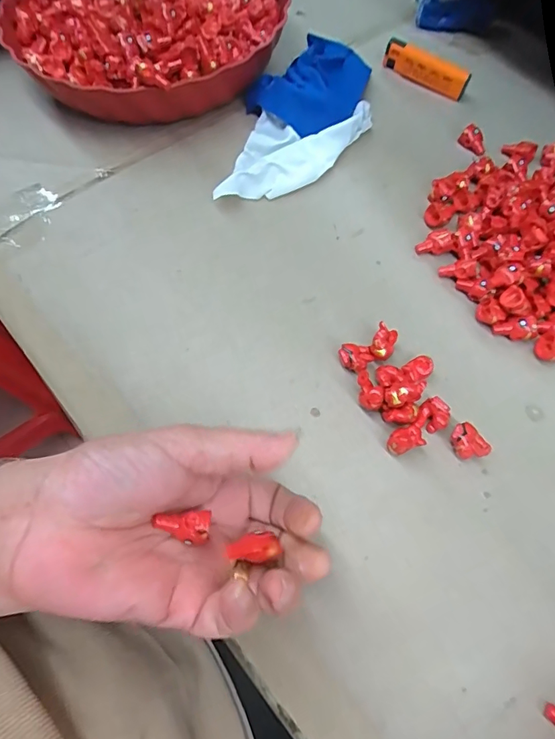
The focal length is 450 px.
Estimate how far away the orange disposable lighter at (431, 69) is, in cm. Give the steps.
Edges: (385, 50), (466, 88)
Physical size ≈ 8.0 cm
Size in pixels = √((466 − 385)² + (88 − 50)²) = 89 px
Distance from the camera = focal length × physical size / size in pixels = 450 × 8.0 / 89 = 40.4 cm
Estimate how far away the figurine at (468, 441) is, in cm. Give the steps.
Edges: (457, 423), (485, 456)
Physical size ≈ 2.5 cm
Size in pixels = √((485 − 457)² + (456 − 423)²) = 43 px
Distance from the camera = focal length × physical size / size in pixels = 450 × 2.5 / 43 = 26.2 cm
